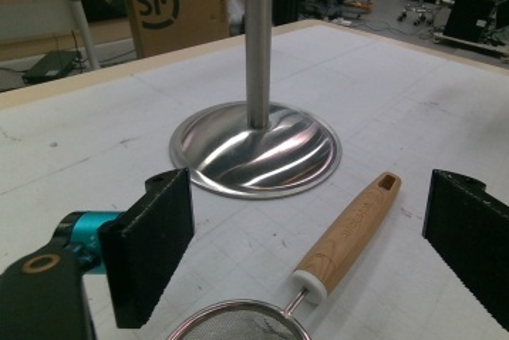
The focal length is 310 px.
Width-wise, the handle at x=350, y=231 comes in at 0.022 m.
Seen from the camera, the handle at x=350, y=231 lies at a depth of 0.178 m.
